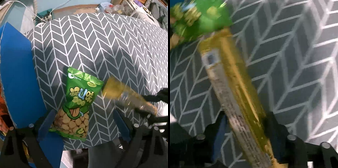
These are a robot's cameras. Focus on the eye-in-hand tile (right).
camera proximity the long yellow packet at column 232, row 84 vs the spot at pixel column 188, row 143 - The spot at pixel column 188, row 143
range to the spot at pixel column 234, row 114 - 10.2 centimeters
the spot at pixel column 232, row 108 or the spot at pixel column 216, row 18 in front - The spot at pixel column 232, row 108
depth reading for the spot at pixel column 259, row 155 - 9.7 centimeters
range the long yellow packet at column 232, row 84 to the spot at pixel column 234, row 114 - 2.7 centimeters
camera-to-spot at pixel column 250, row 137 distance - 9.9 centimeters
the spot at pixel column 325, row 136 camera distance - 9.7 centimeters
